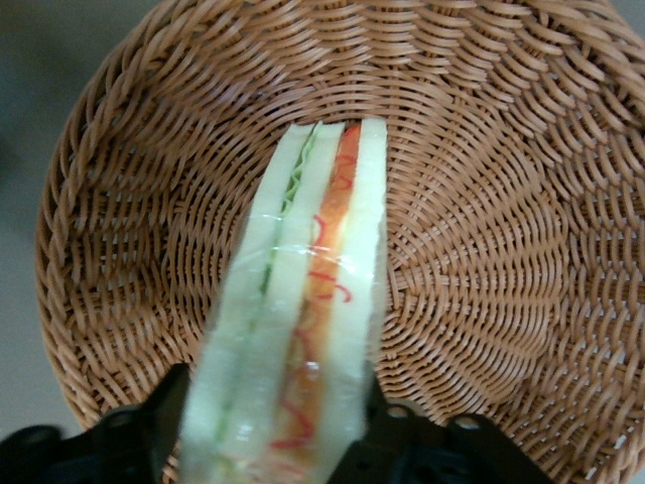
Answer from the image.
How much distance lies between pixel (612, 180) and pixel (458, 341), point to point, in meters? 0.107
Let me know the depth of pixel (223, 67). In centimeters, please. 17.1
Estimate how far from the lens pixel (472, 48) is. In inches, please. 6.7
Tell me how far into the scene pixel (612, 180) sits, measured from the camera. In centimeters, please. 17.5
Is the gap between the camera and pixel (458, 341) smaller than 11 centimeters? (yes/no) no
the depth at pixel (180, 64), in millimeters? 161
